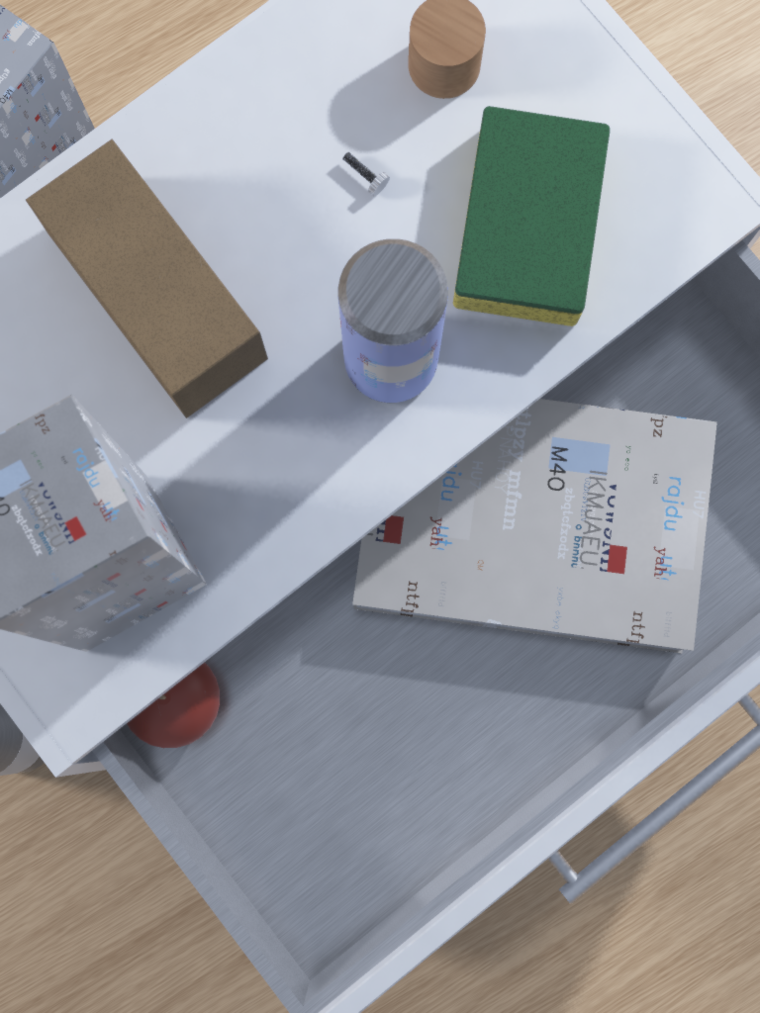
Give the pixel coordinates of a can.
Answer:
(392, 319)

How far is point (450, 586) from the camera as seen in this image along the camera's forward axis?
0.896 metres

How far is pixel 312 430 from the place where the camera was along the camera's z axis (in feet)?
2.712

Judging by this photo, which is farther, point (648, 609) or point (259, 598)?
point (648, 609)

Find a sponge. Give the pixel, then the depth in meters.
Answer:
[531,216], 0.813 meters

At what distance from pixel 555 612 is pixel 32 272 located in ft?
1.211

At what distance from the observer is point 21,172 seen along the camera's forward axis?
3.403ft

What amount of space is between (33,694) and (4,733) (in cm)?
23.3

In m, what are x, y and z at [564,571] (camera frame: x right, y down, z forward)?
(0.113, 0.040, 0.897)

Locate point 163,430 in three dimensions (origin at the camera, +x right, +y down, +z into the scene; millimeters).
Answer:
(-122, -43, 827)

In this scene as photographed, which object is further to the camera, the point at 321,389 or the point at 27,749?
the point at 27,749

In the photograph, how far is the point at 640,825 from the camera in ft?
2.805

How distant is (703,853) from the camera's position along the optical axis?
3.785 feet

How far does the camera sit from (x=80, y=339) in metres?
0.835

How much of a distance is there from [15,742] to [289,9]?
1.741 feet

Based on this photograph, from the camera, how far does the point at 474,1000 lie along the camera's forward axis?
1.137 meters

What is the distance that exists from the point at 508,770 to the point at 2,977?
1.578 ft

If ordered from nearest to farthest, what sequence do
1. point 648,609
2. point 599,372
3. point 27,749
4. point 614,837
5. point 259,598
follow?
1. point 259,598
2. point 648,609
3. point 599,372
4. point 27,749
5. point 614,837

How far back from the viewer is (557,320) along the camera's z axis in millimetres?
826
